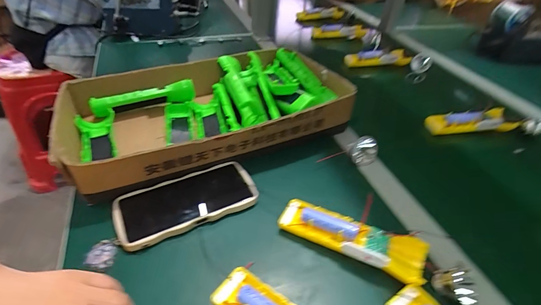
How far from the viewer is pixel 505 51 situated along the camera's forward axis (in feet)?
2.74

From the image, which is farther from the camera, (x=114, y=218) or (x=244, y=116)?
(x=244, y=116)

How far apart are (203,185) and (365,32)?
74.8cm

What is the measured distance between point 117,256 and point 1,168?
163.7 cm

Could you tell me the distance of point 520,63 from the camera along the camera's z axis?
0.84 meters

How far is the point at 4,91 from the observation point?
1129 mm

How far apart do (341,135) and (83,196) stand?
1.319ft

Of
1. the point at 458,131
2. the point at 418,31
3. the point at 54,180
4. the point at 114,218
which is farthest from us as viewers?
the point at 54,180

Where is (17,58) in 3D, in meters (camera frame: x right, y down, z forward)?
(-0.954, -0.355, 1.151)

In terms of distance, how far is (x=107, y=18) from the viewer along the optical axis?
2.697 feet

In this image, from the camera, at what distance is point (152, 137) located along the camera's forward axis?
0.51 meters

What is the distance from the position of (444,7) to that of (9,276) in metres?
1.53

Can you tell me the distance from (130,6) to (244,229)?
2.446ft

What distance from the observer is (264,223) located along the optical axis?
1.260ft

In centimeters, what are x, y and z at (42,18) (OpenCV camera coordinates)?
(-76.0, -44.5, 101.6)

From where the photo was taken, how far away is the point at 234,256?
0.35 metres

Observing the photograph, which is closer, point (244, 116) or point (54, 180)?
point (244, 116)

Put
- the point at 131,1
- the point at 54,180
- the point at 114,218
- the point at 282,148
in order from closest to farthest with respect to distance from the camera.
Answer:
the point at 114,218
the point at 282,148
the point at 131,1
the point at 54,180

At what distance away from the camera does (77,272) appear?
26.5cm

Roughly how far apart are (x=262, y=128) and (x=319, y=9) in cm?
80.1

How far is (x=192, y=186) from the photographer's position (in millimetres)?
416

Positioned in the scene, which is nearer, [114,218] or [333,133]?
[114,218]

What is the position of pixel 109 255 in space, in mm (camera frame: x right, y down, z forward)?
(-178, 114, 337)
